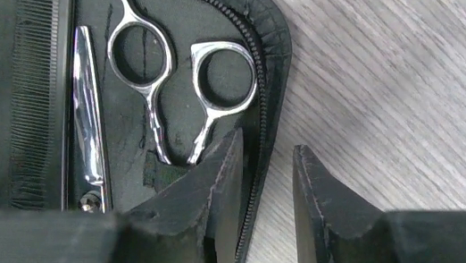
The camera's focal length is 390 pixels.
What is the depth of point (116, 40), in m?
0.148
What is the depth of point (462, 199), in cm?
14.9
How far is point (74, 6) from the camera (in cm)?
14.7
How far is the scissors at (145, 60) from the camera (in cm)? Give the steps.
True size: about 2.5 cm
Edges: (117, 75), (173, 46)
Size in pixels = sqrt((173 - 117)^2 + (75 - 46)^2) = 63 px
Distance from the camera = focal length * true size / size in pixels = 390 * 2.5 / 63 = 15.5 cm
